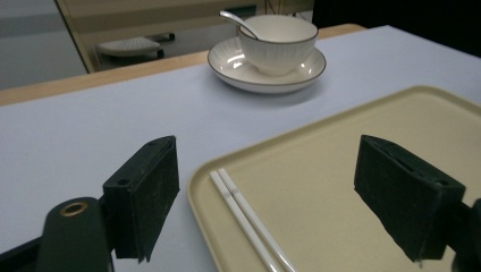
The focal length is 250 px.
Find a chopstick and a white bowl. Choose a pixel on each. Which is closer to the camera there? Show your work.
Chopstick: pixel (241, 209), depth ≈ 21.2 cm
White bowl: pixel (276, 53), depth ≈ 32.3 cm
Comparison: 21.2 < 32.3
Closer to the camera: chopstick
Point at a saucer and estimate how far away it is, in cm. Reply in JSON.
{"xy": [233, 68], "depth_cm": 39.5}
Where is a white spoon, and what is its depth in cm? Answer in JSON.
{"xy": [225, 14], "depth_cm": 34.5}
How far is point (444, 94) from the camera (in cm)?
34.1
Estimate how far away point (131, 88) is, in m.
0.36
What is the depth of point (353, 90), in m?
0.36
